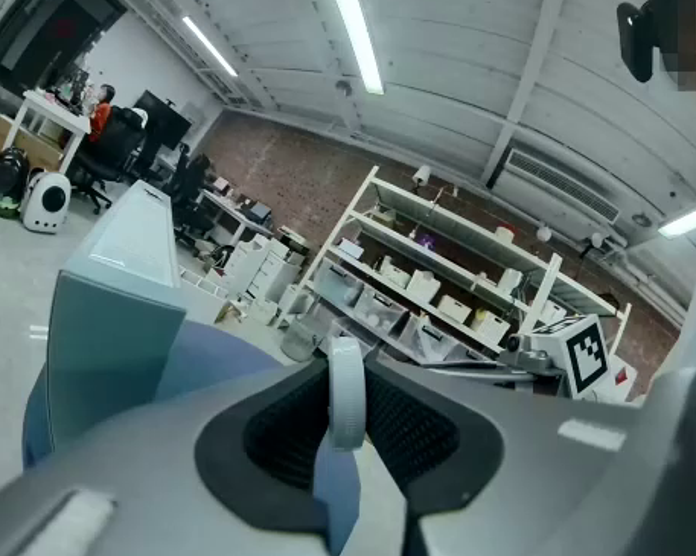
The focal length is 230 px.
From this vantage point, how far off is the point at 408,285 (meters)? 2.1 metres
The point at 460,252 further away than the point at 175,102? no
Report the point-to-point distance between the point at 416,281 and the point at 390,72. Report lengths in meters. 2.2 metres
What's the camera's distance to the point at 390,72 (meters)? 1.8 metres
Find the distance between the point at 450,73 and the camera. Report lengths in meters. 1.5 metres
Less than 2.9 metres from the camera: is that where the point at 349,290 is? yes
